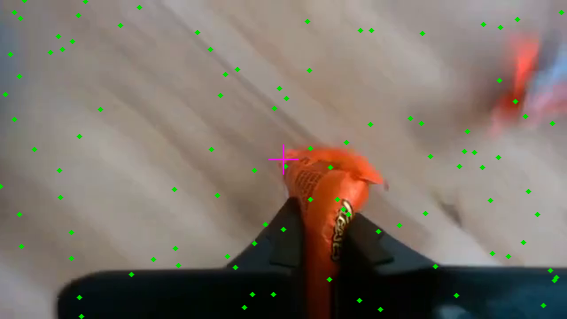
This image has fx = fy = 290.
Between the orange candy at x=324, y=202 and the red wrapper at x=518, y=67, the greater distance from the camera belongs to the red wrapper.
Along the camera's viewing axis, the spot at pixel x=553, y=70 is 12.6cm out.
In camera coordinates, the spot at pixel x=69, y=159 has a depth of 14.5cm.
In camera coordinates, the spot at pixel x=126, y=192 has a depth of 14.7cm.
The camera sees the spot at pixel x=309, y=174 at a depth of 10.3cm.
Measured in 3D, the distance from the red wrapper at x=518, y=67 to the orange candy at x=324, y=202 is 11.4cm.
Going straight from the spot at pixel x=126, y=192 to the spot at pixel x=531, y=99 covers 19.9cm.
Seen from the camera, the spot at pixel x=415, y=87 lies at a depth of 13.0cm.
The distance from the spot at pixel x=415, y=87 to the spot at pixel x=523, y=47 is 4.8cm.
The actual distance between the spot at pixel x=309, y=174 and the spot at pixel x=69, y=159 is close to 12.6cm.
